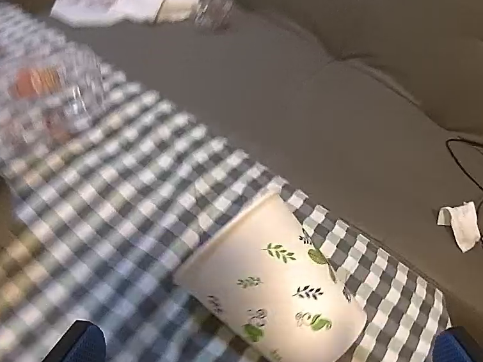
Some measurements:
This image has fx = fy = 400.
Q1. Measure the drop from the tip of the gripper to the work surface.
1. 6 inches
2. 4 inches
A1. 2. 4 inches

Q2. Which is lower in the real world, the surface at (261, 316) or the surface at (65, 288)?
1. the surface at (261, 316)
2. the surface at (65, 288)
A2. 2. the surface at (65, 288)

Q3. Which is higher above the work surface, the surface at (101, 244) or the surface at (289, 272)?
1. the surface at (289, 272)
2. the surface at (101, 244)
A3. 1. the surface at (289, 272)

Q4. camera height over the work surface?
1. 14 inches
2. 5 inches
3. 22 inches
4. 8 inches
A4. 4. 8 inches

